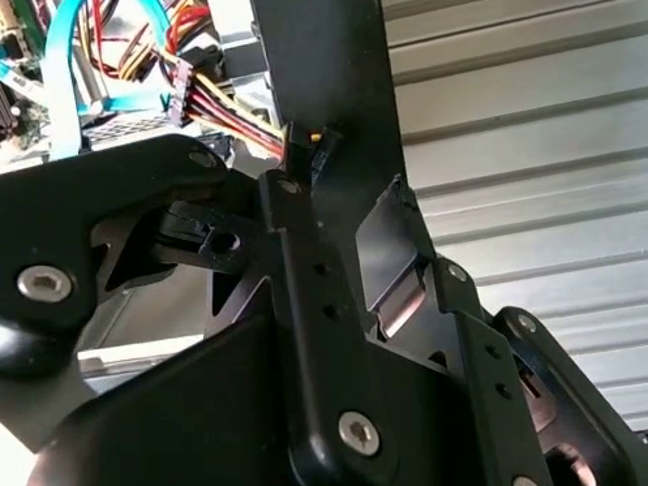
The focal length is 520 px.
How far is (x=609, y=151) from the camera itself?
34.0cm

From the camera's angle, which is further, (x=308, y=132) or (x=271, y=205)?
(x=308, y=132)

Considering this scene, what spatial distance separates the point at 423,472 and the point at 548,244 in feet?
1.099

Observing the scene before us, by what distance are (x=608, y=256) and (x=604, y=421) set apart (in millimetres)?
318

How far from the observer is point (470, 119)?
0.331 meters

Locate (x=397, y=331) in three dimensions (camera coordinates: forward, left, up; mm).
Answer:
(120, -17, -20)

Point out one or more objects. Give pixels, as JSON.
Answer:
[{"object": "wires", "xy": [236, 112]}]

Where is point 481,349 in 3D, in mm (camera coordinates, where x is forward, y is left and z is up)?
(96, -29, -19)

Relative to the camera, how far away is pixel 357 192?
16.6 centimetres

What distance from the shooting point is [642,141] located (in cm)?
33.7

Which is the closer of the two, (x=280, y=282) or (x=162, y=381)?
(x=162, y=381)

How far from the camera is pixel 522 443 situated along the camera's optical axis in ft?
0.264

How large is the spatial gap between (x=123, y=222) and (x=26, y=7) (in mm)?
275

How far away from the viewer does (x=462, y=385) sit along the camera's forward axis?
0.089 m

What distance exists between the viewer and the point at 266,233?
106 millimetres

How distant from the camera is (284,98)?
152 millimetres

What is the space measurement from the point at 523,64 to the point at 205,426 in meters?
0.314

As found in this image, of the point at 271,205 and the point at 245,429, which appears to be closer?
the point at 245,429
